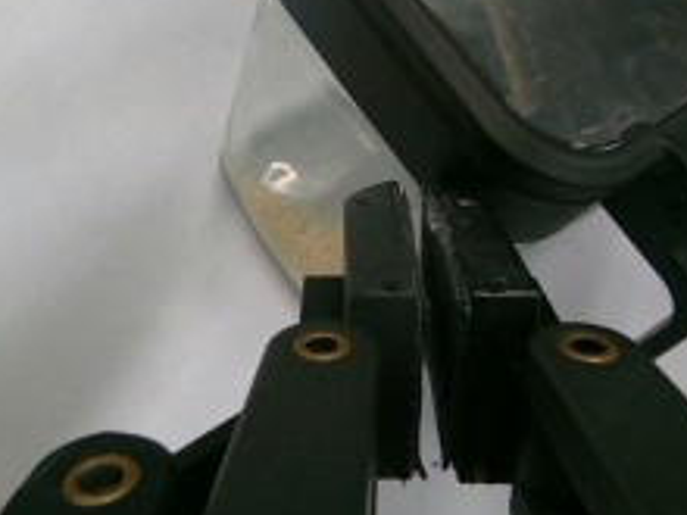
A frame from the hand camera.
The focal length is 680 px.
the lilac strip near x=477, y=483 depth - lilac strip not found
point x=88, y=45 camera depth - 17.8 cm
can see the container - yes
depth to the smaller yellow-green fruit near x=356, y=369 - not in the image
front-most of point x=29, y=266, point x=454, y=204 - point x=454, y=204
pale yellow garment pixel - can't see any pale yellow garment
